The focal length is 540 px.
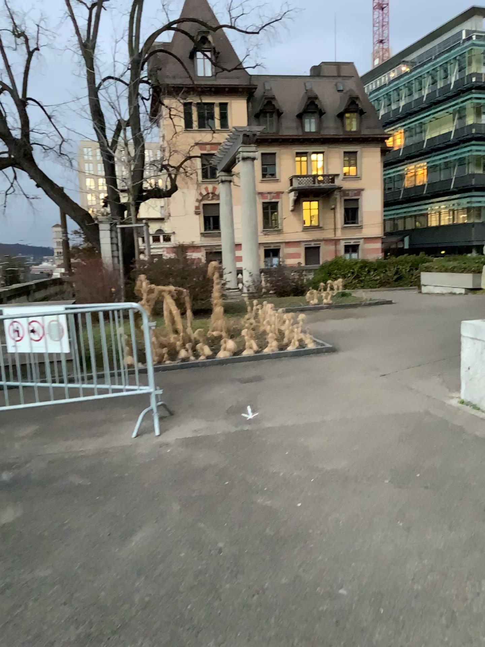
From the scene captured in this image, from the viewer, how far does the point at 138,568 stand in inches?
103

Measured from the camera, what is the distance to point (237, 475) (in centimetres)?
360

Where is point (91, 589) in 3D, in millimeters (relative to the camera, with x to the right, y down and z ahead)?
(-692, 1253, 2469)

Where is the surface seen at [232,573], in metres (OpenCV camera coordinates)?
(-0.04, 1.20, 2.50)

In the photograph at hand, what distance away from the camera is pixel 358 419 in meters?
4.52

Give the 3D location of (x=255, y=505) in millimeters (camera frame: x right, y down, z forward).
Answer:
(80, 1109, 3150)

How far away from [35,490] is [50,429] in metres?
1.29

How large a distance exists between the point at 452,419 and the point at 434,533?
5.98 ft

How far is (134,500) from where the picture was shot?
3.35 m

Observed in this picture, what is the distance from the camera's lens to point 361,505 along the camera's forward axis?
9.94 feet

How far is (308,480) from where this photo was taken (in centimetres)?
342

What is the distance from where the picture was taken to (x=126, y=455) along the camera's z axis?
13.6 feet

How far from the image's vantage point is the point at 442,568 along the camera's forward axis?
2.41 meters

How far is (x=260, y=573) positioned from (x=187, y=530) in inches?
23.1

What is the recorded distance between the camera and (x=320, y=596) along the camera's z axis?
2.28 metres
